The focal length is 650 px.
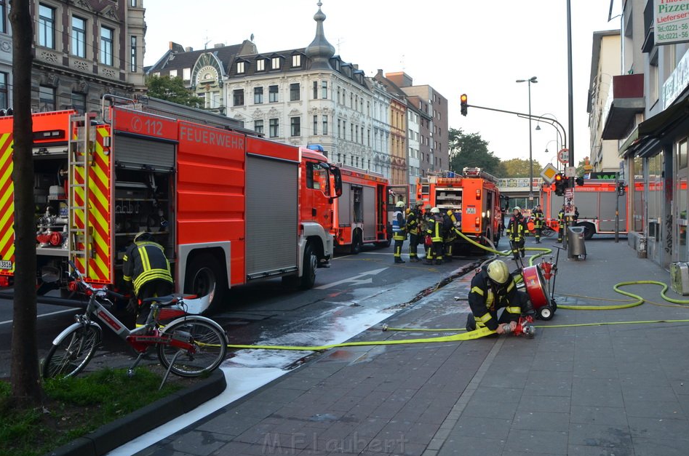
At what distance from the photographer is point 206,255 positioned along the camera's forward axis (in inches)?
370

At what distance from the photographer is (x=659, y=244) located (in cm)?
1614

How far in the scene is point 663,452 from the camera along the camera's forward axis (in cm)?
406

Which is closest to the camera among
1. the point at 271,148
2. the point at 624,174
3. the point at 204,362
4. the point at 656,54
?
the point at 204,362

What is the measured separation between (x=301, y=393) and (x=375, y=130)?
66.9 meters

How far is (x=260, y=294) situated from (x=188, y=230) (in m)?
3.80

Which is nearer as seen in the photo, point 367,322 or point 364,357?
point 364,357

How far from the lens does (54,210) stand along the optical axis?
837cm

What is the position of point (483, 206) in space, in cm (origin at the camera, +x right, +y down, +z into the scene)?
(468, -71, 2208)

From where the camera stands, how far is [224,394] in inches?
227

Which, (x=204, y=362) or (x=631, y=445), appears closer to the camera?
(x=631, y=445)

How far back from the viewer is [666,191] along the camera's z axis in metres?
15.1

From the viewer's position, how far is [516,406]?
16.7 feet

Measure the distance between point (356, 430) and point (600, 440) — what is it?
5.37 feet

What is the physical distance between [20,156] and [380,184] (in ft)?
70.4

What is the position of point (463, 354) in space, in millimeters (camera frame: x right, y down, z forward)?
(1268, 1346, 6961)

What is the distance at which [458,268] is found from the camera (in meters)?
17.9

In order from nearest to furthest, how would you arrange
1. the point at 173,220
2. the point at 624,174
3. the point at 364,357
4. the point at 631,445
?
the point at 631,445 < the point at 364,357 < the point at 173,220 < the point at 624,174

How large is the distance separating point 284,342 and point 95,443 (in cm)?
402

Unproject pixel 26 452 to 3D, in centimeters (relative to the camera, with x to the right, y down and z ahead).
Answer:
(-191, 135, 390)

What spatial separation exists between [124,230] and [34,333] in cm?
351

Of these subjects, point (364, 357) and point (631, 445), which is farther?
point (364, 357)

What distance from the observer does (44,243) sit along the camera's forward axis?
26.3 feet
